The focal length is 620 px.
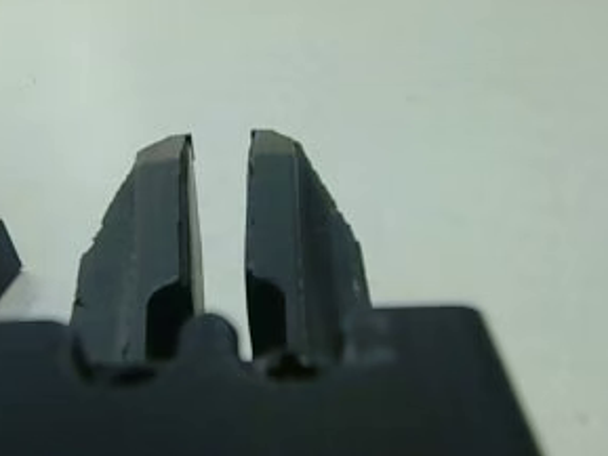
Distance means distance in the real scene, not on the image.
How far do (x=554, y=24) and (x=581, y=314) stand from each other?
216 mm

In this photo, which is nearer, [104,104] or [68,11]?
[104,104]

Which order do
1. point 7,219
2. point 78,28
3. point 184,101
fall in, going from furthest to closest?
point 78,28 > point 184,101 > point 7,219

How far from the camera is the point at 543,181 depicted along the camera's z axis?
8.16 inches

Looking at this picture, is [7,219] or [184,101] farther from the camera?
[184,101]

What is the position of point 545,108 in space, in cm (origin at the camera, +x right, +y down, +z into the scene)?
(9.2, -4.6, 24.9)

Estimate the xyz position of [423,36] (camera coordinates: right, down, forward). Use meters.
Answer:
(0.064, -0.103, 0.338)

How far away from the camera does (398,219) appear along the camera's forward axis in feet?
0.654

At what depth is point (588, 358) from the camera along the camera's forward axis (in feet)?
0.488

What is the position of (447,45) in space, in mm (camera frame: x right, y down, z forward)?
(72, -93, 320)

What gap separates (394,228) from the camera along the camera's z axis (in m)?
0.195

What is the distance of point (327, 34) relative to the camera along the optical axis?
1.179ft

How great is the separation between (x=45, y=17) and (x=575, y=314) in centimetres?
50.5

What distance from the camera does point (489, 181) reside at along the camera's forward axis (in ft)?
0.691

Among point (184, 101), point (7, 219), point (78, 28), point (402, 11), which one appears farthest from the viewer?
point (78, 28)

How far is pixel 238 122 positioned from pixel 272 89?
0.122ft

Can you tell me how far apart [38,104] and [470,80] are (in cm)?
22.6

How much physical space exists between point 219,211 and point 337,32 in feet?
0.614

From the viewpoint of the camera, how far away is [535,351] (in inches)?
5.95

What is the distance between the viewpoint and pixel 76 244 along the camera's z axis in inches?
8.20

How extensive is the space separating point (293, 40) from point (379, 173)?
0.547 feet

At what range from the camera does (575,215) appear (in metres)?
0.191
